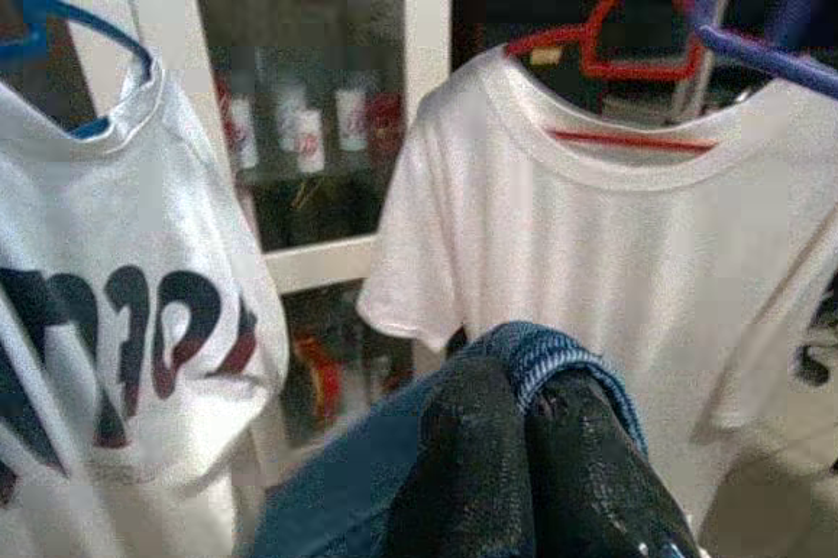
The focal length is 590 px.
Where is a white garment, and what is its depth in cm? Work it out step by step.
Position in the image: (683, 263)
Opposite edges: (410, 134), (801, 332)
Apparent span = √((801 - 410)² + (332 - 134)²) = 438 px
True span ≈ 34.1 cm
Depth = focal length × true span / apparent span = 590 × 34.1 / 438 = 45.9 cm
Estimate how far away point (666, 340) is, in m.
0.47
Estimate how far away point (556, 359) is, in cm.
8.3
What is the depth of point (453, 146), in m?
0.47
